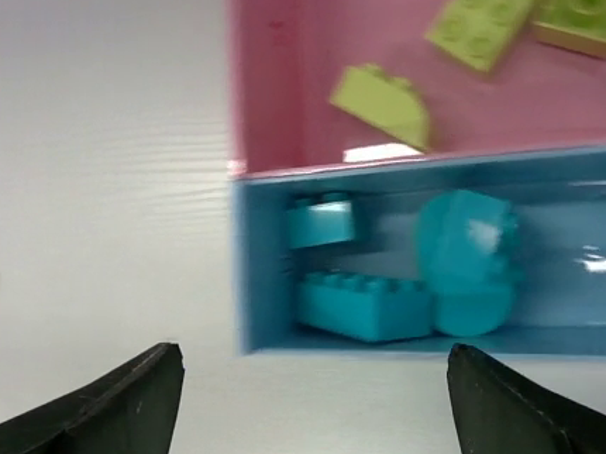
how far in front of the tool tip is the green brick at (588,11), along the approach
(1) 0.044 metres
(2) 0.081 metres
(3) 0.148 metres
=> 3
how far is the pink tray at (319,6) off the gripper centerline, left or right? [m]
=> Right 0.002 metres.
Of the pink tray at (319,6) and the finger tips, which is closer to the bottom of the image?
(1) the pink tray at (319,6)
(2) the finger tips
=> 2
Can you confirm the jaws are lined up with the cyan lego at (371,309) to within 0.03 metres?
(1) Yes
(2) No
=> 2
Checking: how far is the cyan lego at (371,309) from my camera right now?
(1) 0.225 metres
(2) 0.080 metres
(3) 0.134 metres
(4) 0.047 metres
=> 1
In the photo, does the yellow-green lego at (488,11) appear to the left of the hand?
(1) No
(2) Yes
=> 1
